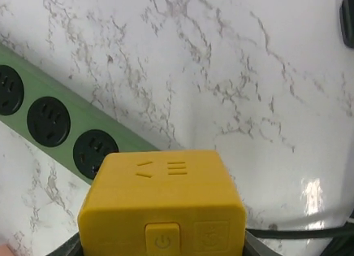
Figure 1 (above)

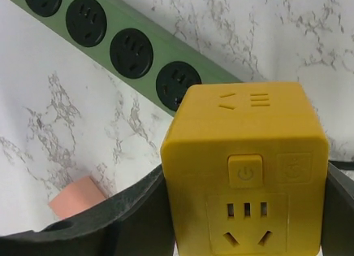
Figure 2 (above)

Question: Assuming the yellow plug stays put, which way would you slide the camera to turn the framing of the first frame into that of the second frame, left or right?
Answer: left

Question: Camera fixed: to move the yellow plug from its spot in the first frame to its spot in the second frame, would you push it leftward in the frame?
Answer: no

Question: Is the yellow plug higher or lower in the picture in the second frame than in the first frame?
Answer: higher

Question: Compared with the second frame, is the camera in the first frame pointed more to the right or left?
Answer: right

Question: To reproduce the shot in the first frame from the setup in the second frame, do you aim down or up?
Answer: up

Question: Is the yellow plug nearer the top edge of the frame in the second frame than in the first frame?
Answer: yes

